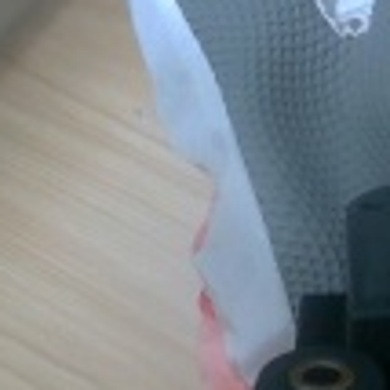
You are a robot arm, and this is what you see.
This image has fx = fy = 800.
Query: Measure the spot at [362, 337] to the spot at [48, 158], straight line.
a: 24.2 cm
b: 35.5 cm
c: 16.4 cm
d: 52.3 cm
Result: a
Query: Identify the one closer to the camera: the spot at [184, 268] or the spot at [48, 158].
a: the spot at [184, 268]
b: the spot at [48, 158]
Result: a
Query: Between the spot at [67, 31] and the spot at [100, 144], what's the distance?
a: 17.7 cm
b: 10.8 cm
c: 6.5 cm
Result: c
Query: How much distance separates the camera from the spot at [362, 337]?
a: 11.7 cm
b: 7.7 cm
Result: b
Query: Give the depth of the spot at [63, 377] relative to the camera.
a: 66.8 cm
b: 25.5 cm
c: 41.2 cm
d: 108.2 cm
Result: b
